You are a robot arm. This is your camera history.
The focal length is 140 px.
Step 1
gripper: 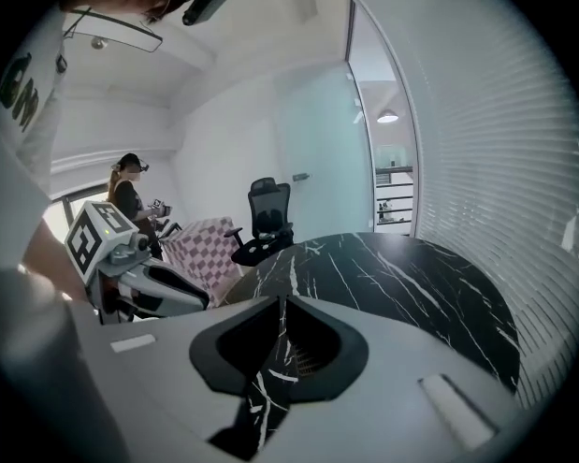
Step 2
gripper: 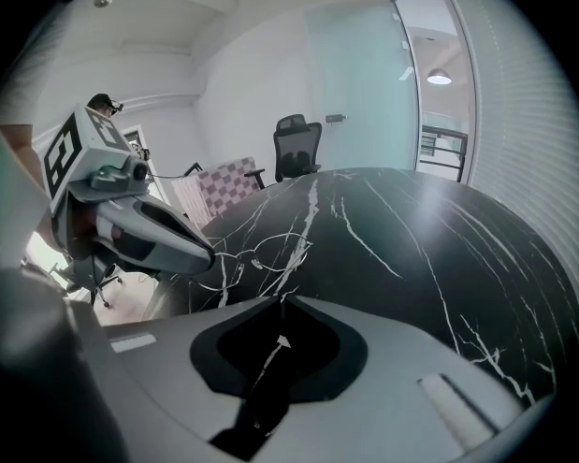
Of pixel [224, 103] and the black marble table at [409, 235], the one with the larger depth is pixel [224, 103].
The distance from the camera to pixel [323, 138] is 1.3 m.
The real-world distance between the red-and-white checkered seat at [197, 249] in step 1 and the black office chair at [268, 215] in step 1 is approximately 0.8 m.
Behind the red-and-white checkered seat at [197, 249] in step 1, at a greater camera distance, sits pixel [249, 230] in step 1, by 1.0 m.
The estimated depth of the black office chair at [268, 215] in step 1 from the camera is 1.5 m.
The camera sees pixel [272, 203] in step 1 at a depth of 1.5 m.
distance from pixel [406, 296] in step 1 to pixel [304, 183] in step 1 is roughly 1.5 m
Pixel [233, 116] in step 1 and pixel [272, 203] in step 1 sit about 1.4 m from each other.
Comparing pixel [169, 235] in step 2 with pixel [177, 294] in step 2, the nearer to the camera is pixel [169, 235] in step 2.
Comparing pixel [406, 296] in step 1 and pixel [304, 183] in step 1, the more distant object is pixel [304, 183] in step 1.
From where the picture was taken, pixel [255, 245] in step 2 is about 0.2 m away.
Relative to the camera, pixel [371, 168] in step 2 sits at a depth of 0.5 m.
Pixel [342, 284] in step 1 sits 0.4 m from the camera.
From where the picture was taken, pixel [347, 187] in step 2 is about 0.3 m away.
